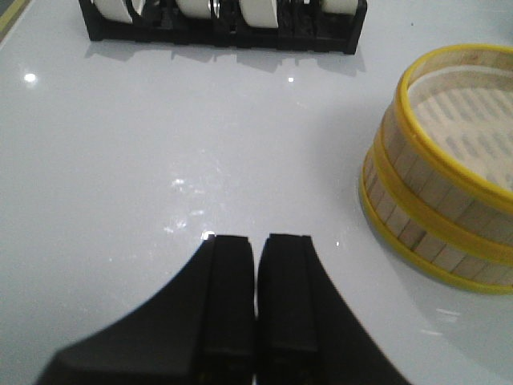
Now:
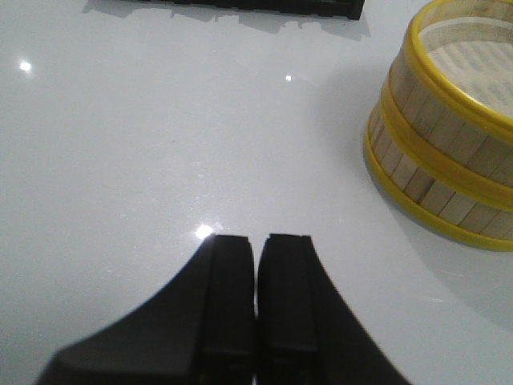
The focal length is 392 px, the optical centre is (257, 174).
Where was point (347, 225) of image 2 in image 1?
[344, 273]
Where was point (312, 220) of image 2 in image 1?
hidden
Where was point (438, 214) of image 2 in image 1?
[431, 261]
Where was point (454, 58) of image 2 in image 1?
[444, 108]
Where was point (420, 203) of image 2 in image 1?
[414, 250]
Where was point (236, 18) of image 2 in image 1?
[235, 57]
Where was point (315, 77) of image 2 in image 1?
[312, 117]
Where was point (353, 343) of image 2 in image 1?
on the gripper
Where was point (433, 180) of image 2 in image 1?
[424, 231]
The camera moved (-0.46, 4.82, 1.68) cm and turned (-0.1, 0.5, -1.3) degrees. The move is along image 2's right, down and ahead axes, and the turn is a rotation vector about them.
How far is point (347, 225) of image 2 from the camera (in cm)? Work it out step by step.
In image 1: (344, 273)
Lens distortion: small
Corrected for the turn = (344, 273) rotated by (0.1, -0.5, 1.3) degrees = (338, 274)
Shift in y = 274 - 225 = 49 px
Pixels from centre = 274 - 174 = 100 px
Depth = (focal length * move down - pixels from centre * move ahead) / shift = (392 * 4.82 - 100 * 1.68) / 49 = (1889.44 - 168) / 49 = 1721.44 / 49 = 35.1 cm
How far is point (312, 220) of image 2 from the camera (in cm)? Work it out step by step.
In image 1: hidden, so can't triangulate
Depth by eye ~ 35.5 cm
